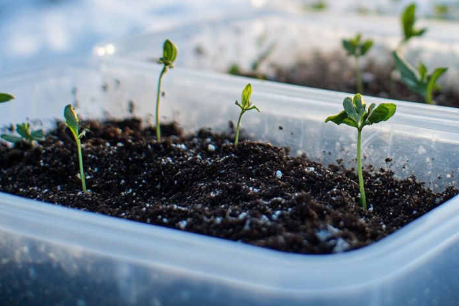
Determine the length of the small sprout at pixel (359, 121). Report lengths in cm. Return JSON.
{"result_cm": 4.6}
Would the small sprout at pixel (359, 121) go between two walls 1 cm apart? Return JSON.
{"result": false}
In this picture, how far from the camera is the small sprout at pixel (359, 121)? Report lengths in cm. Return JSON.
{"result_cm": 47.7}
